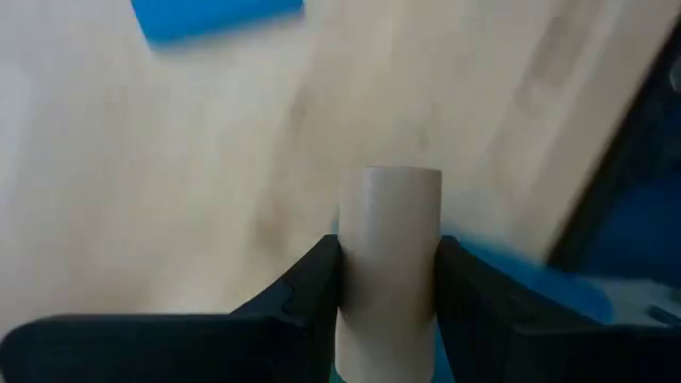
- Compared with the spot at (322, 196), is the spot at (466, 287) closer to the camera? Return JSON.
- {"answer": true}
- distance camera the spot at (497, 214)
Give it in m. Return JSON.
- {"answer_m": 0.265}
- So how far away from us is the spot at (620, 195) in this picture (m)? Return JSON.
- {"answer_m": 0.273}
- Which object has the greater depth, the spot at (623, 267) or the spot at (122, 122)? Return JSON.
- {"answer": "spot at (623, 267)"}
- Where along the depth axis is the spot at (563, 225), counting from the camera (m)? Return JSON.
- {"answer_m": 0.278}
